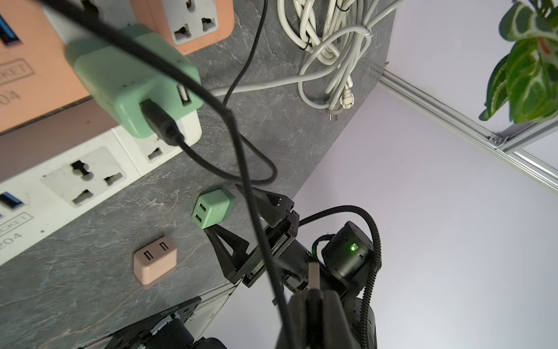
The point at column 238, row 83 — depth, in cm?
approximately 25.6 centimetres
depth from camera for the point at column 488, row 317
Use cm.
approximately 55.9 centimetres
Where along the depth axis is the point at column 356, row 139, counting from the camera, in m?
approximately 0.723 metres
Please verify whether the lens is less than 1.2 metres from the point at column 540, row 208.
yep
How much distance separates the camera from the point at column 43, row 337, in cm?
approximately 26.8 centimetres
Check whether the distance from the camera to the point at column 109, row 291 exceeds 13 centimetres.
yep
